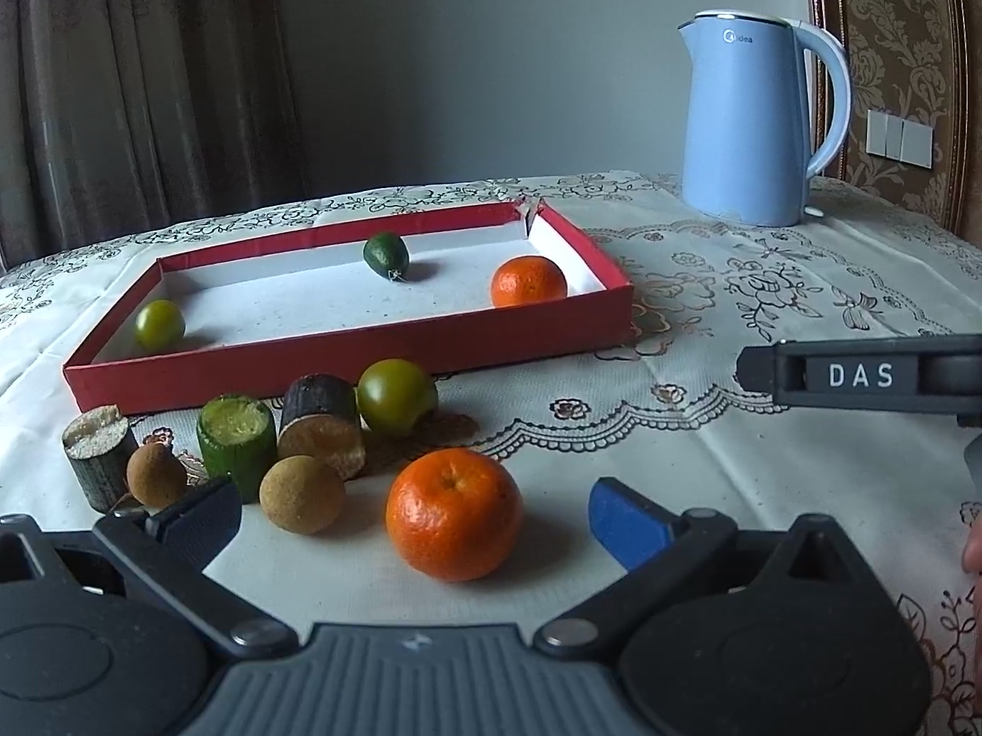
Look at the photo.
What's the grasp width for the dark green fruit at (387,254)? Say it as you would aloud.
three centimetres
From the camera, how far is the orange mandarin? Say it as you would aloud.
twenty-eight centimetres
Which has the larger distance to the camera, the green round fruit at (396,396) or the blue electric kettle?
the blue electric kettle
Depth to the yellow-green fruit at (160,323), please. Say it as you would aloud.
thirty centimetres
